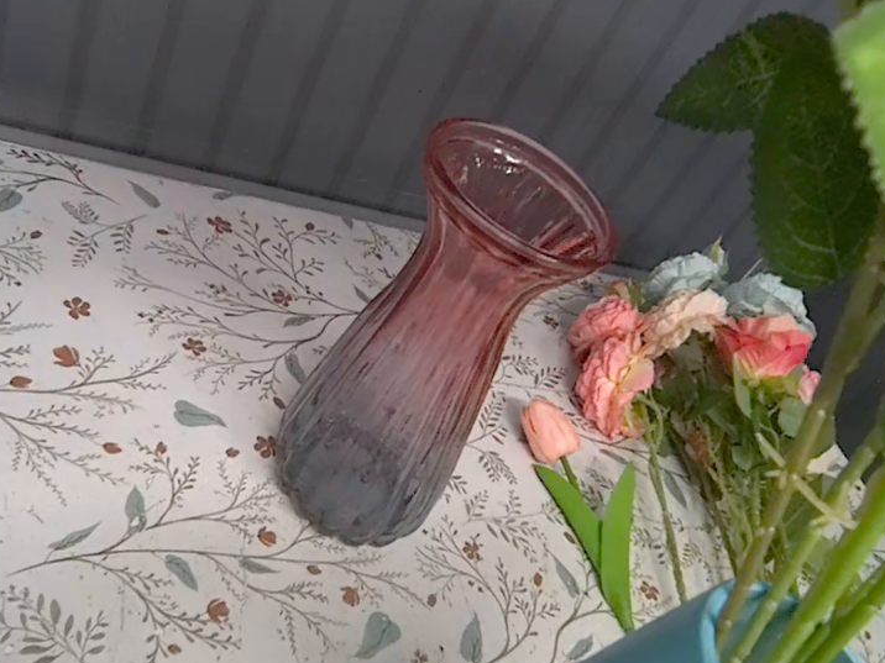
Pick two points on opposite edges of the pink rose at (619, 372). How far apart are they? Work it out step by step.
Real span ≈ 7.3 cm
Edges: (595, 426), (635, 337)
Span in the image = sqrt((635 - 595)^2 + (426 - 337)^2) = 98 px
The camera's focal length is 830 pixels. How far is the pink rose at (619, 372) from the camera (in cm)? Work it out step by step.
Distance = focal length * real span / span in the image = 830 * 7.3 / 98 = 61.8 cm
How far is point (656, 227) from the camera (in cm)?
87.5
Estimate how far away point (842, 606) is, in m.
0.244
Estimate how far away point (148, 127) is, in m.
0.658
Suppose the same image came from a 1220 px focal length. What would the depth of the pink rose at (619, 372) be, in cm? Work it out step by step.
Distance = focal length * real span / span in the image = 1220 * 7.3 / 98 = 90.9 cm
